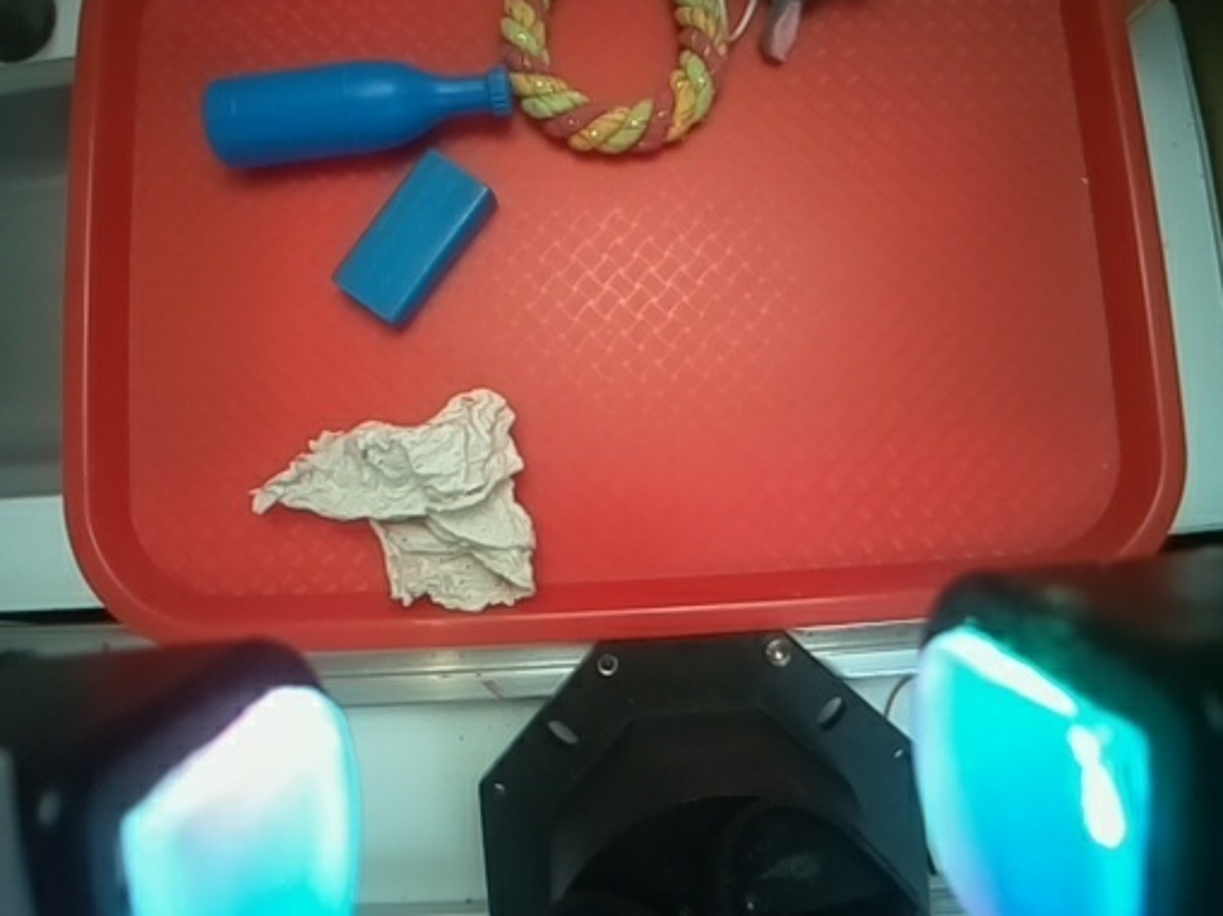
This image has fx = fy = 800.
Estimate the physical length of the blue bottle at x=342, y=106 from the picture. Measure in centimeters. Estimated 10.4 centimeters.
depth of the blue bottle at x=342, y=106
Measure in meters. It's about 0.259 meters away.
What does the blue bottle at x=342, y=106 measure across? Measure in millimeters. roughly 30 millimeters
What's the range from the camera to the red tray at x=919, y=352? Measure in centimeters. The red tray at x=919, y=352 sits about 27.7 centimeters away.
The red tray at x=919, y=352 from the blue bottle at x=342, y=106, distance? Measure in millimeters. ~213 millimeters
